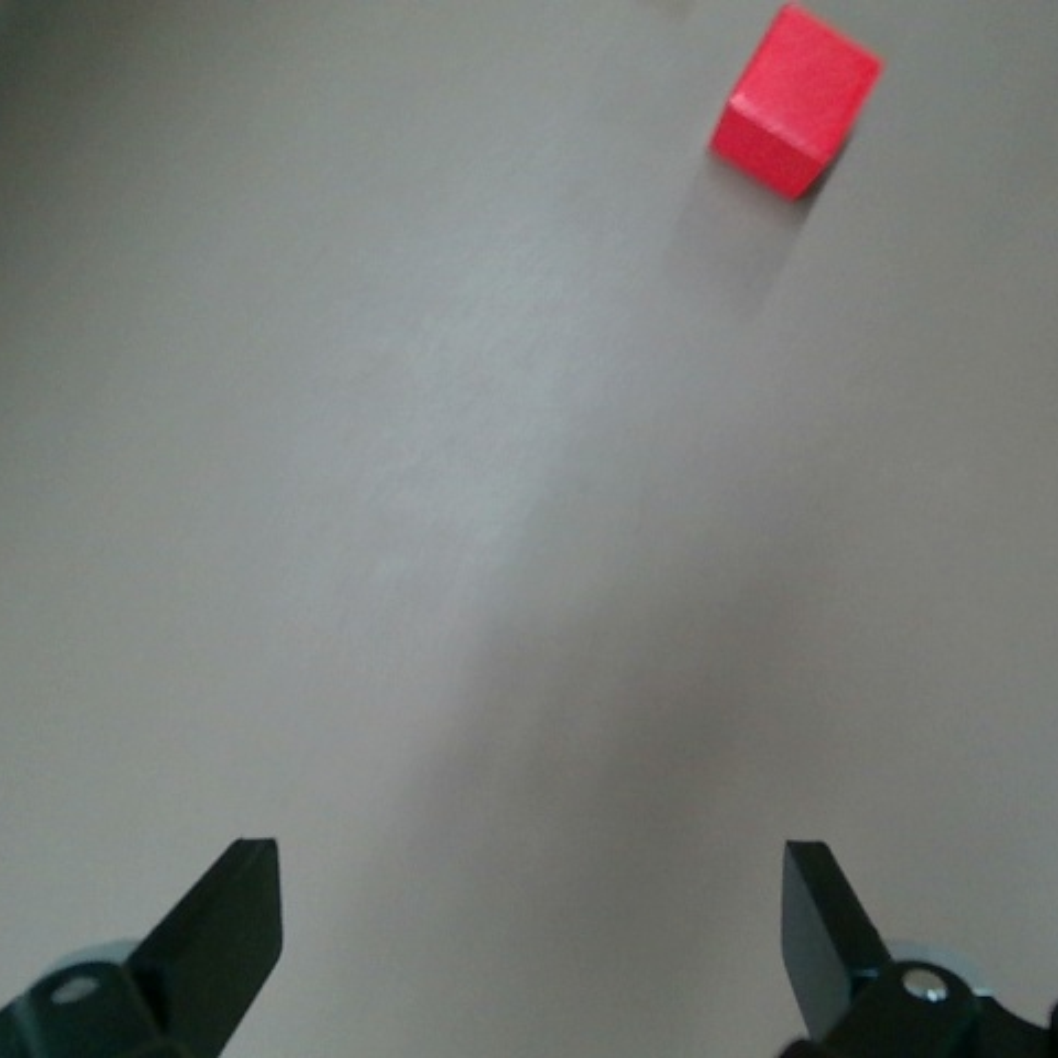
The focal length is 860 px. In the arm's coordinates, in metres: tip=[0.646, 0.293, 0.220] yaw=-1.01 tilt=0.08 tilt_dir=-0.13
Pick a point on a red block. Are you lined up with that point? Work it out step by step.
Red block: pixel (803, 89)
Going straight down, the gripper lands at: (540, 663)
Error right in the image ≈ 0.111 m
Error up in the image ≈ 0.239 m
Image right, in the arm's axes = (cos(yaw), sin(yaw)) = (cos(-1.01), sin(-1.01)) = (0.532, -0.847)
Image up, in the arm's axes = (-sin(yaw), cos(yaw)) = (0.847, 0.532)
Move = error right × image right + error up × image up = 0.111 × (0.532, -0.847) + 0.239 × (0.847, 0.532) = (0.261, 0.033) m
New position = tip + move = (0.646, 0.293) + (0.261, 0.033) = (0.907, 0.326) m
Distance to move = √(0.261² + 0.033²) = 0.263 m
Lined up (within 0.02 m)? 0.263 ≥ 0.02, so no
